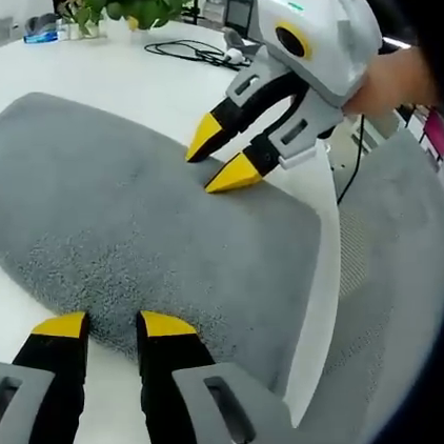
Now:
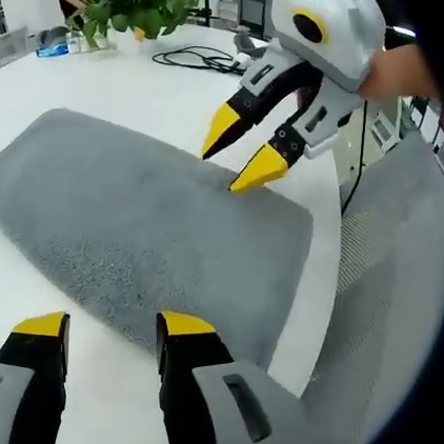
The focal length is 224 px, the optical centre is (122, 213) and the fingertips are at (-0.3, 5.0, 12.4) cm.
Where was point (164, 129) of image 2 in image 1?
[157, 118]
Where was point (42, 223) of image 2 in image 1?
[17, 218]
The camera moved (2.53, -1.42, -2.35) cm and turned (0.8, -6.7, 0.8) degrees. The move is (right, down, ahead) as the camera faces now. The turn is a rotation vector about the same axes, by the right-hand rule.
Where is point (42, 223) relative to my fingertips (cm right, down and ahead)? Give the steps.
Match in image 1: (17, 218)
Lens distortion: small
Without the rotation = (17, 218) rotated by (-0.8, 6.7, -0.8) degrees = (47, 222)
Disparity in x = 47 − 42 = 5 px, too small to triangulate
Depth by eye ≈ 20.8 cm
Right of the camera ≈ -7.8 cm
Down from the camera ≈ 1.0 cm
Offset = (right, down, depth) − fingertips = (-7.8, 1.0, 20.8) − (-0.3, 5.0, 12.4) = (-7.5, -4.0, 8.4) cm
Between the fingers? no
